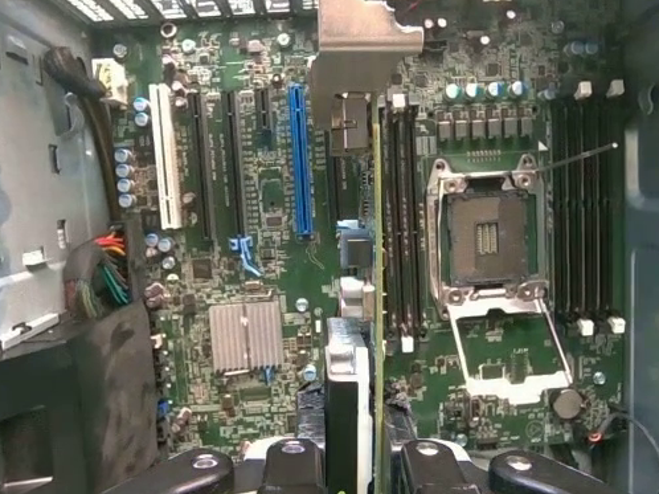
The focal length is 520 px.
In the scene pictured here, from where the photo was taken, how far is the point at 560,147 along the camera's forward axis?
12.98 inches

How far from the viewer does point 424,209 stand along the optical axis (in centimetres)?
33.1

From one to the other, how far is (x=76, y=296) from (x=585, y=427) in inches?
12.98

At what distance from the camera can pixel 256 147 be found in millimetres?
325

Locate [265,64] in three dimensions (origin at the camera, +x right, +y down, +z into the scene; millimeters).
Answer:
(-40, -113, 321)

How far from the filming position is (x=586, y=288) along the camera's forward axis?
33.7 cm

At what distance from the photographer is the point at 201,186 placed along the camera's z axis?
323mm

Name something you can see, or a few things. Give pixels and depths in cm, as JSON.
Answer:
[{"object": "gpu", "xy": [348, 415], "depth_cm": 12.6}, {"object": "open CPU socket", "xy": [486, 236], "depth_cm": 33.4}]

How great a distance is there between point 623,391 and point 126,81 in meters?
0.380

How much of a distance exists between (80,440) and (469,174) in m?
0.257

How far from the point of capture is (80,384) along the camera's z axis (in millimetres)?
221

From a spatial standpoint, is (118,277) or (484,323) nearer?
(118,277)

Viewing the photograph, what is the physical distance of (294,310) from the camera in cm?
33.6

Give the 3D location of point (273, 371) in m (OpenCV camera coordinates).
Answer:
(-0.037, 0.081, 0.338)

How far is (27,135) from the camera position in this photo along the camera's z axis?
0.239m

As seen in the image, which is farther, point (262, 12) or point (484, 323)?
point (484, 323)

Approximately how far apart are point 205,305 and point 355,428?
224 mm
